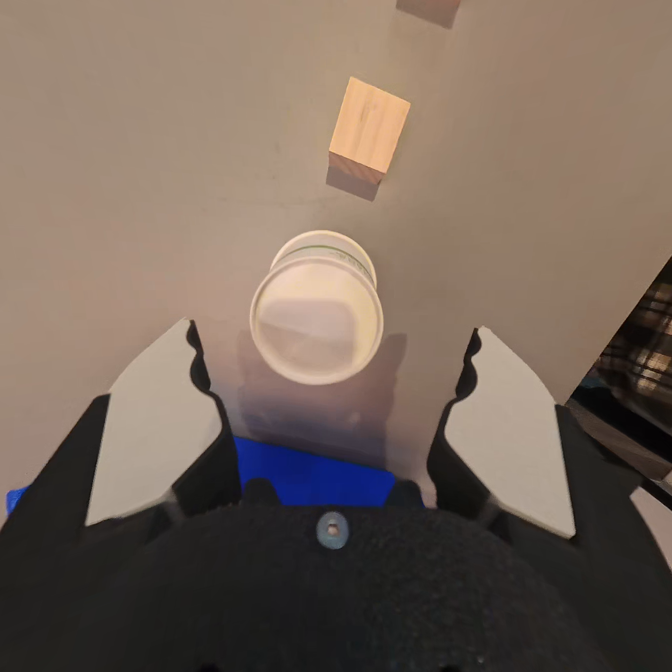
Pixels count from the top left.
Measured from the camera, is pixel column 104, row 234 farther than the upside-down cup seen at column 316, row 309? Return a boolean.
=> True
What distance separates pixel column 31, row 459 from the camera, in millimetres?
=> 284
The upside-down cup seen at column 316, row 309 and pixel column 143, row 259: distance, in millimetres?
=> 181
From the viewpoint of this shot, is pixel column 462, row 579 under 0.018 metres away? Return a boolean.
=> False
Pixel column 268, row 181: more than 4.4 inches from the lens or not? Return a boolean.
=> True
